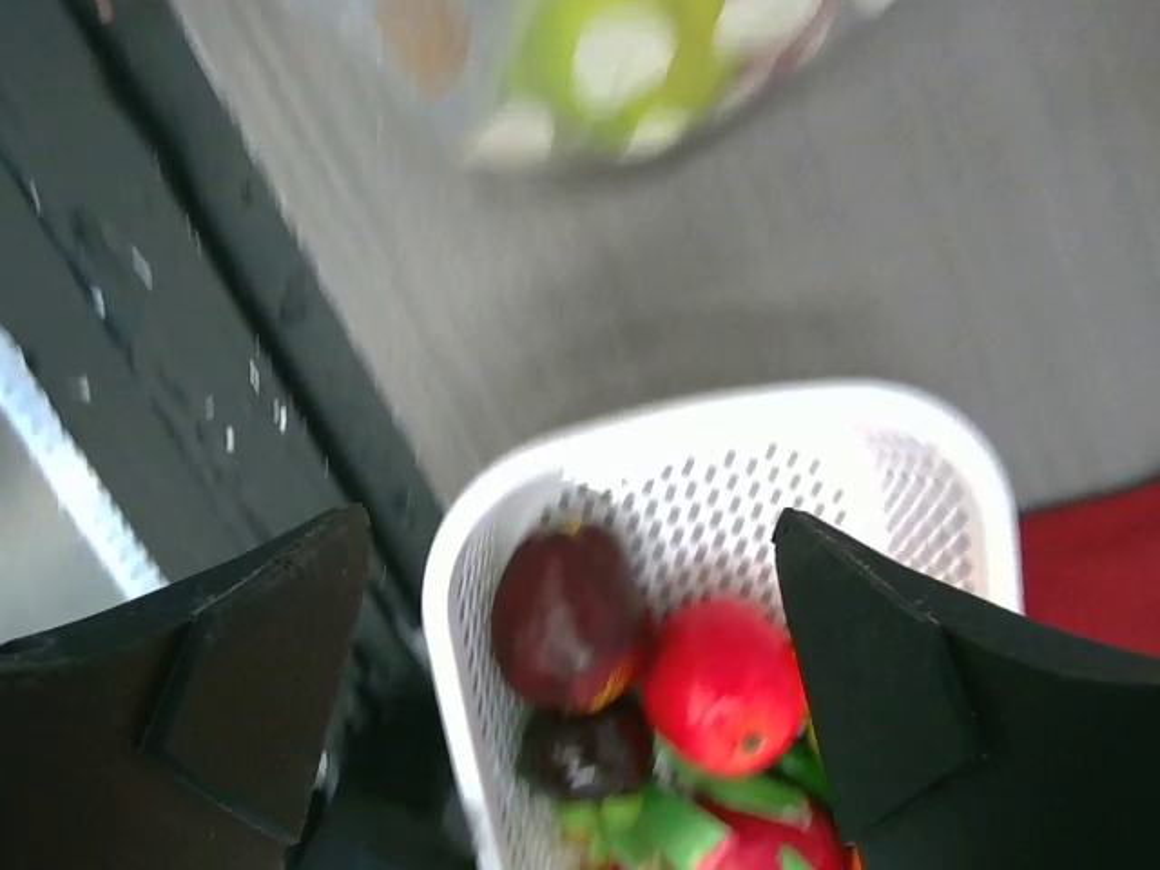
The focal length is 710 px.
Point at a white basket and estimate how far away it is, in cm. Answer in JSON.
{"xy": [695, 475], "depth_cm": 35.9}
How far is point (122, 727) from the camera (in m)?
0.069
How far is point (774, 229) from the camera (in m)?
0.339
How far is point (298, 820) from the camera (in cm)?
11.2
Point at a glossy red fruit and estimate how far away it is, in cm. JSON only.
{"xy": [722, 696], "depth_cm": 30.8}
